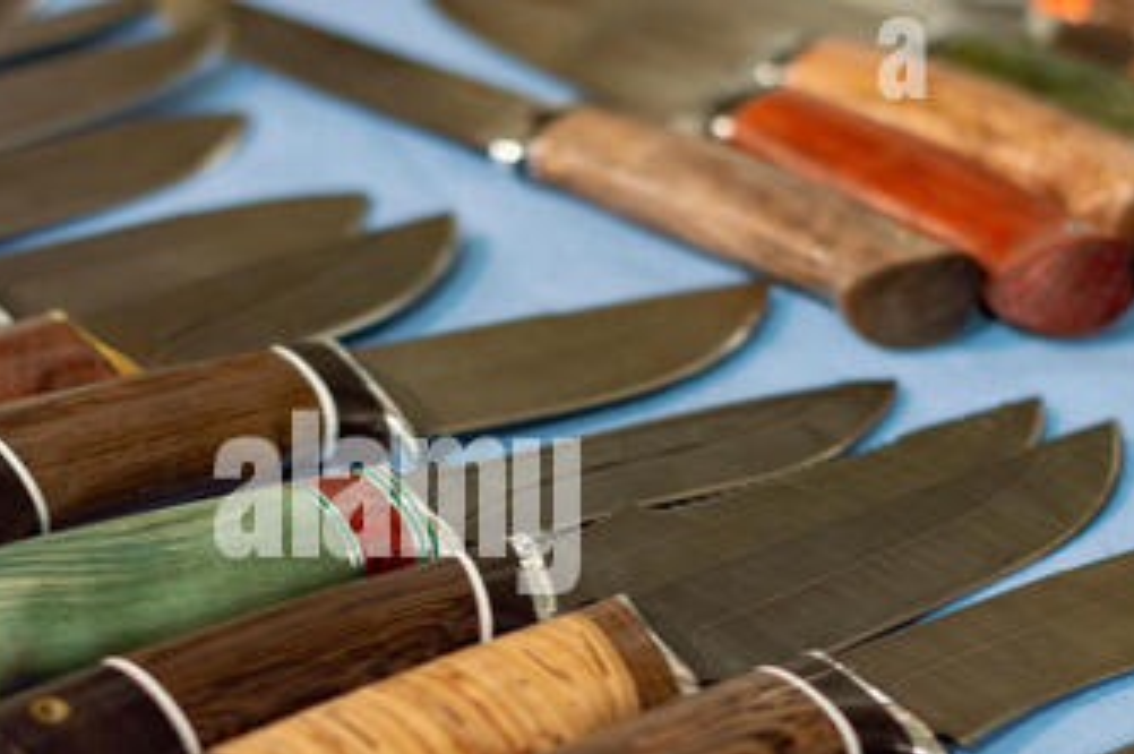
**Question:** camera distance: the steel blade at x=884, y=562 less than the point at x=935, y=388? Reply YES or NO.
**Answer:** YES

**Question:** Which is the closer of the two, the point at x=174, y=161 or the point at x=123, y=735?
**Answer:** the point at x=123, y=735

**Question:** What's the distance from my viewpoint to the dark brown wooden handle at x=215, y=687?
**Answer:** About 21.1 inches from the camera.

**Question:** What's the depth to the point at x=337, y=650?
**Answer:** Roughly 21.7 inches.

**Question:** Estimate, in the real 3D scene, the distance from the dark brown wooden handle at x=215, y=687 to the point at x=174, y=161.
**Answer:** I'd say 11.5 inches.

